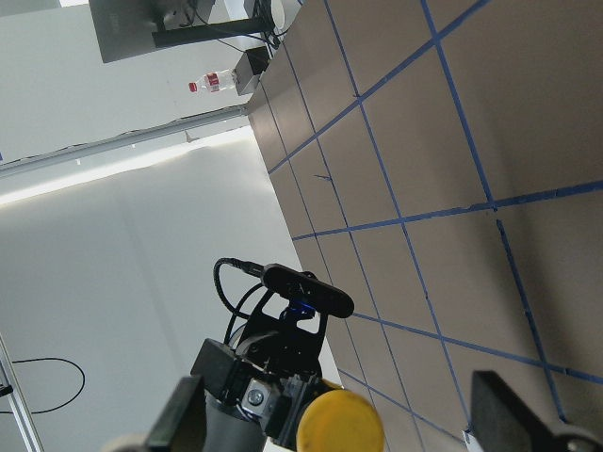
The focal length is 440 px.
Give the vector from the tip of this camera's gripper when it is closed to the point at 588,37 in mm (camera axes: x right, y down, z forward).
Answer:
(261, -239, 256)

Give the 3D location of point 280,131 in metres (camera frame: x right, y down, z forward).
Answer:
(-0.067, -0.273, 1.263)

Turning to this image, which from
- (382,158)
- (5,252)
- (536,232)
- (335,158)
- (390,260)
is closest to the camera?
(536,232)

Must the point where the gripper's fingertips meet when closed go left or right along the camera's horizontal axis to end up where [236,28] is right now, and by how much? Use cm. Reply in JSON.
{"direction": "left", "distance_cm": 19.6}

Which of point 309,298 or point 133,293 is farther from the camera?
point 133,293

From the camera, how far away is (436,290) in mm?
799

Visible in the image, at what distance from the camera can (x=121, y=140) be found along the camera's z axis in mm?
1390

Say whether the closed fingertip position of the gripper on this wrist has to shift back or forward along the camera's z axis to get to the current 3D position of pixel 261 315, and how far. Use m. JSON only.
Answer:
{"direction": "forward", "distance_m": 0.232}

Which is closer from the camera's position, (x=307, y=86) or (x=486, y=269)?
(x=486, y=269)

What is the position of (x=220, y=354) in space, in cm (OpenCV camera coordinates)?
(-5.5, 8.6, 29.3)

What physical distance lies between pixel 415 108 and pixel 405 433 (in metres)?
0.861

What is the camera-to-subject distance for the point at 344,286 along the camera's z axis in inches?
47.44

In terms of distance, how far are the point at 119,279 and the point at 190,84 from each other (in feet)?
4.025

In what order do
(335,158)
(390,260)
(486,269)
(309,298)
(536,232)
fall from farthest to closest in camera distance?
(335,158)
(390,260)
(486,269)
(536,232)
(309,298)

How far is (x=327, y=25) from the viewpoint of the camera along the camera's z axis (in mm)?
842

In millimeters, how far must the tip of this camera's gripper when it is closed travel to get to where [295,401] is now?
96

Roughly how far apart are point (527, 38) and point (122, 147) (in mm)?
1239

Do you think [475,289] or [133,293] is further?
[133,293]

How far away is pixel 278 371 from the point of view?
0.304 meters

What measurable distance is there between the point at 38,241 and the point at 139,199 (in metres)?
0.523

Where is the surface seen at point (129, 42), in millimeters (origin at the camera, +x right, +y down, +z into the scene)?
(-486, -513, 1222)

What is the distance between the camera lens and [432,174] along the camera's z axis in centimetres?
69.9

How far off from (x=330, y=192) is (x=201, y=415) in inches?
38.00

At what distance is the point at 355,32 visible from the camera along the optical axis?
762mm

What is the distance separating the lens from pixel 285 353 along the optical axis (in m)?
0.350

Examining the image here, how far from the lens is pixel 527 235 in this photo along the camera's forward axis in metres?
0.567

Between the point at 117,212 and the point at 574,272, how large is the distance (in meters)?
2.168
